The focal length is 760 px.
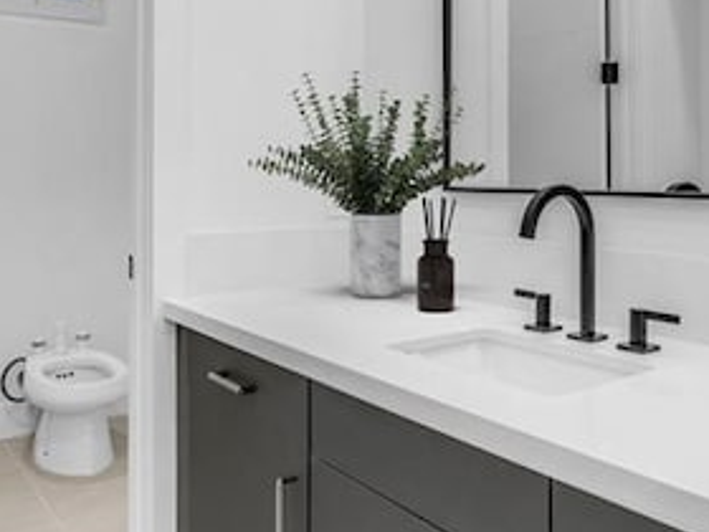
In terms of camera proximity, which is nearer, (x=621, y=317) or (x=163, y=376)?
(x=621, y=317)

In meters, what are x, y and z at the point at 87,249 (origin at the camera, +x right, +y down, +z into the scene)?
(-1.14, -0.08, 3.35)

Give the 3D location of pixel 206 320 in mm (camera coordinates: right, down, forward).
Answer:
(-303, 108, 1612)

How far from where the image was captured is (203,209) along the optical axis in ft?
6.08

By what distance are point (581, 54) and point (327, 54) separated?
75cm

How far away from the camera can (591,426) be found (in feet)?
2.88

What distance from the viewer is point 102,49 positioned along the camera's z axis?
330 centimetres

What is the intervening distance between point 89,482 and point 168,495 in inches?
45.7

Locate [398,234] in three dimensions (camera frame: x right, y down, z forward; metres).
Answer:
(0.11, -0.08, 1.77)

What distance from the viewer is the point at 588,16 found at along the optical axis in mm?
1504

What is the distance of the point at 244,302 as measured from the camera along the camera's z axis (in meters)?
1.75

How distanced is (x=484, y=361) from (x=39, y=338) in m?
2.39

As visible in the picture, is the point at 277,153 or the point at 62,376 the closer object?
the point at 277,153

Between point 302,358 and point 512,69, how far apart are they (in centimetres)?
86

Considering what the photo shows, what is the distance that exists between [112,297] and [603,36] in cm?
256

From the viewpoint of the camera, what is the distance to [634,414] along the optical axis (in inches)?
36.6

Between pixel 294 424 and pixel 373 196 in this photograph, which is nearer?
pixel 294 424

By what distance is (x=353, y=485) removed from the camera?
1.21m

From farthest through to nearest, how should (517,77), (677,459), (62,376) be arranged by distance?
(62,376) → (517,77) → (677,459)

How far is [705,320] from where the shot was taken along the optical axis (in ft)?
4.30

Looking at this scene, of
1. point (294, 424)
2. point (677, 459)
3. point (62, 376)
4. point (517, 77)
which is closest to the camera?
point (677, 459)

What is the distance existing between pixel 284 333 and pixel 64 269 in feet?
7.23

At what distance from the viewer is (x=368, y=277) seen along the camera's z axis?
1.75 metres
